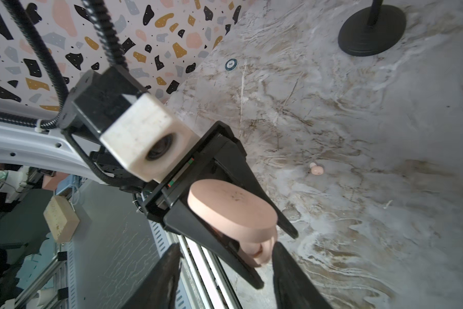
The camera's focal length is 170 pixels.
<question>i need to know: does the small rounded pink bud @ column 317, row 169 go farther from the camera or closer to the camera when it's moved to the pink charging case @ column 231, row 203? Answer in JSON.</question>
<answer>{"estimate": "closer"}</answer>
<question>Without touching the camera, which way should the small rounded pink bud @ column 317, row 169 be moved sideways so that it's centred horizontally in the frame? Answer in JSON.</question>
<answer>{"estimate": "left"}</answer>
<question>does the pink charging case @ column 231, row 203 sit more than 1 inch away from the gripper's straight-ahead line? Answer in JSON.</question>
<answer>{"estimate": false}</answer>
